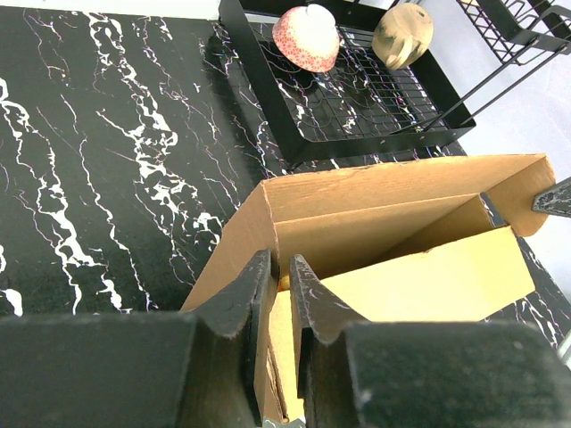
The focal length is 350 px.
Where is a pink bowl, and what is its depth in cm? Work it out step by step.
Location: (306, 36)
Opposite edges: (289, 59), (332, 16)
Apparent span = √((332 − 289)² + (59 − 16)²) = 61 px
Real span ≈ 9.6 cm
Depth = focal length × real span ÷ apparent span = 350 × 9.6 ÷ 61 = 55.1 cm
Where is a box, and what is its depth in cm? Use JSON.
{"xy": [351, 218], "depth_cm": 23.8}
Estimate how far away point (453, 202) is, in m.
0.306
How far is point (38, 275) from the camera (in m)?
0.297
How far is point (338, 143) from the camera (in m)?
0.447
